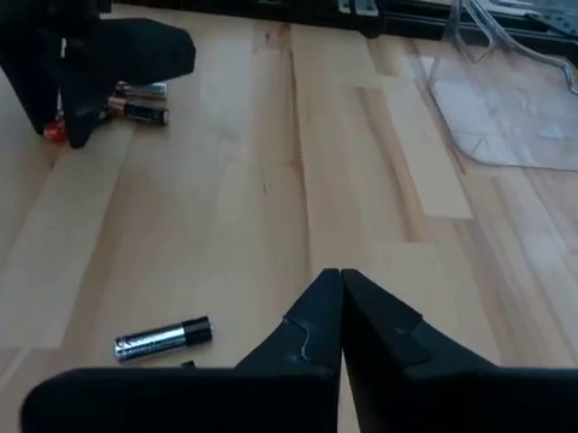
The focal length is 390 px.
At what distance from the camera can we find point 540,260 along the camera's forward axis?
0.285 m

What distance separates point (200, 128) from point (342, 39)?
0.245 meters

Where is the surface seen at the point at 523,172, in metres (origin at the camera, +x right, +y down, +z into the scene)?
(0.214, -0.040, 0.350)

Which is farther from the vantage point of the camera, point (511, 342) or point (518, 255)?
point (518, 255)

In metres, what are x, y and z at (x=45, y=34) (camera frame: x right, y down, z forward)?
(-0.158, -0.118, 0.256)

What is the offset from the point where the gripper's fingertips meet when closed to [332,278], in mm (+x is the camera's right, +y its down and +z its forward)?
(-3, -4, -12)

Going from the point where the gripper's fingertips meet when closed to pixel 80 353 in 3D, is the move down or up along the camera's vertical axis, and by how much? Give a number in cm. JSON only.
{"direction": "down", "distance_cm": 5.2}

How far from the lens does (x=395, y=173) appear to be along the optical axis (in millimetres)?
327

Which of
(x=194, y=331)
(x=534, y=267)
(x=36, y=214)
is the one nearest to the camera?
(x=194, y=331)

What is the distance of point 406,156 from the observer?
343mm

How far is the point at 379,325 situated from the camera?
0.071 metres

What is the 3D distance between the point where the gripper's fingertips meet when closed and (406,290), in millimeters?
161

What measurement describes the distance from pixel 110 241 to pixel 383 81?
1.054 ft

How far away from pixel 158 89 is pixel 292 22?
222 millimetres

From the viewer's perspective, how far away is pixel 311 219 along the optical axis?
28.3 centimetres

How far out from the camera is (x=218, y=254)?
255mm

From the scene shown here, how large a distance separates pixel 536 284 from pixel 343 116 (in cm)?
21.5

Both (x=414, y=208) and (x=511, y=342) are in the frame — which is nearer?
(x=511, y=342)

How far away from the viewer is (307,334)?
67 millimetres

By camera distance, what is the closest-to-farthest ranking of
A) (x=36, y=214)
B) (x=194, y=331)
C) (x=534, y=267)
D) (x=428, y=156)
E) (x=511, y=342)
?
(x=194, y=331) < (x=511, y=342) < (x=36, y=214) < (x=534, y=267) < (x=428, y=156)

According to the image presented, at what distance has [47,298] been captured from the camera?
222mm

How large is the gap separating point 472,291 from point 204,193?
0.199 metres

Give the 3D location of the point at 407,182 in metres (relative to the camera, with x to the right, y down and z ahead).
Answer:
(0.099, -0.028, 0.322)

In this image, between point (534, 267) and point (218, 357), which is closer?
point (218, 357)

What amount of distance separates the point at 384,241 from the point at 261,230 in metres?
0.088

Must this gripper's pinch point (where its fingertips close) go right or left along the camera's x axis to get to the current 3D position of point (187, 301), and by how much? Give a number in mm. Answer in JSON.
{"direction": "left", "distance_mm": 73}

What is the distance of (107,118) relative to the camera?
328 millimetres
